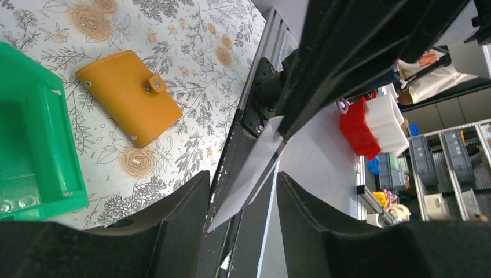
- Would the gripper have to move left or right to meet the green plastic bin located at x=43, y=192? Tell me briefly.
- That's left.
- What's the left-right separation from the fingertips to the wallet located at x=127, y=88? Measure in m. Tell me briefly.
- Roughly 0.136 metres left for the wallet located at x=127, y=88.
- Tool tip moves 0.086 metres along its heading. Still short of the wallet located at x=127, y=88 afterwards? Reply YES or NO.
- YES
